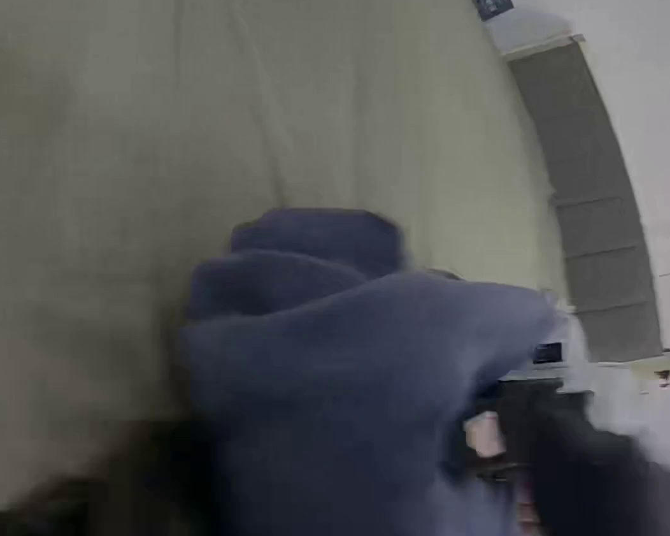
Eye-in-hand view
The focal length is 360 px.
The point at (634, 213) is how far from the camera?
About 31.2 inches.
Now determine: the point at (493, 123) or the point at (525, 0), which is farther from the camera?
The point at (525, 0).
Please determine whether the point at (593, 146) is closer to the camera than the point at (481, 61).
No.
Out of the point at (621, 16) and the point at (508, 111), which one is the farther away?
The point at (621, 16).
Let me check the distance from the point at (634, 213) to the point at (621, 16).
About 37.7 inches.
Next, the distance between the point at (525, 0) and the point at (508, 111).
About 31.0 inches.
